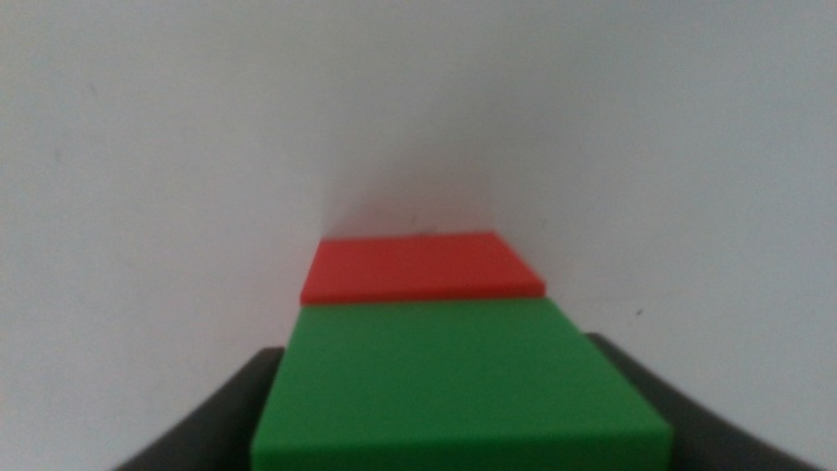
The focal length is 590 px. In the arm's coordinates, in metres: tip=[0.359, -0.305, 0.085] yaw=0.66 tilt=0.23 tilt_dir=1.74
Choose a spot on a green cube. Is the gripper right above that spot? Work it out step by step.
Green cube: at (446, 385)
Going straight down, the gripper lands at: (418, 310)
Error right in the image ≈ -0.003 m
Error up in the image ≈ 0.011 m (measured parallel to the ground, though from here the point appears below the landing spot)
Image right, in the arm's axes = (cos(yaw), sin(yaw)) = (cos(0.66), sin(0.66)) = (0.790, 0.613)
Image up, in the arm's axes = (-sin(yaw), cos(yaw)) = (-0.613, 0.790)
Move = error right · image right + error up · image up = -0.003 · (0.790, 0.613) + 0.011 · (-0.613, 0.790) = (-0.009, 0.007) m
Target = tip + move = (0.359, -0.305) + (-0.009, 0.007) = (0.350, -0.298) m
Distance to move = √((-0.009)² + 0.007²) = 0.011 m
Lined up (within 0.02 m)? 0.011 < 0.02, so yes
